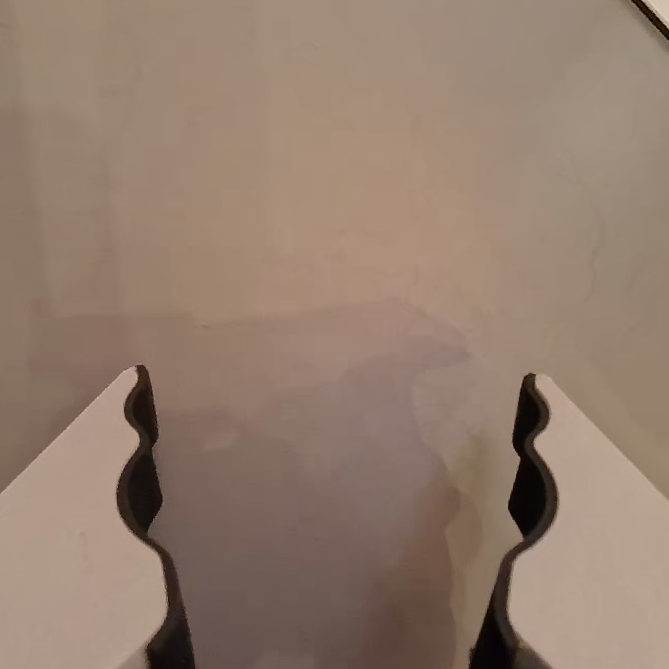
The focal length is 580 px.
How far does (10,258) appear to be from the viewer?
16.0 centimetres

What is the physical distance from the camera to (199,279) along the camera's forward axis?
0.167 meters

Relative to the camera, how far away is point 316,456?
0.150 meters

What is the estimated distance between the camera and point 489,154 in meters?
0.207

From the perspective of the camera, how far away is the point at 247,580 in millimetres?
133

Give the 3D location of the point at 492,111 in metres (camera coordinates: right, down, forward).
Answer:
(0.054, -0.072, 0.215)

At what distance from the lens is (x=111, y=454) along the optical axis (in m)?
0.098

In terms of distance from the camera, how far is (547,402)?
0.116 meters

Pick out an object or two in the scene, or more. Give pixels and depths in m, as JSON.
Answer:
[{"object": "plain grey tabletop", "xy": [167, 72], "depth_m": 0.196}]

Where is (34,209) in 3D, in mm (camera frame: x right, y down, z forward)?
(-82, -31, 167)

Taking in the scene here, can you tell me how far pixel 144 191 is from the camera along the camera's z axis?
0.578ft
